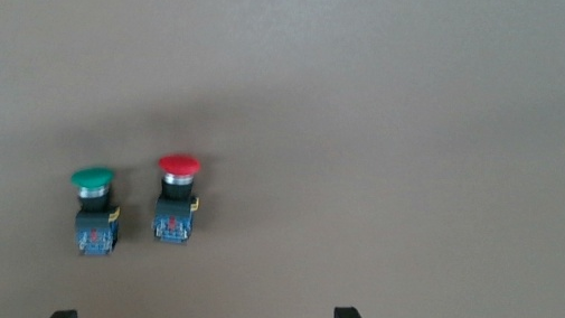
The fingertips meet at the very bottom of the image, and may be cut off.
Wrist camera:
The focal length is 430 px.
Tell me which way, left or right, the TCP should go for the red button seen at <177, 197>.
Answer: left
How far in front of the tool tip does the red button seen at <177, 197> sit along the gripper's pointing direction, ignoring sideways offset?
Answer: ~23.9 cm
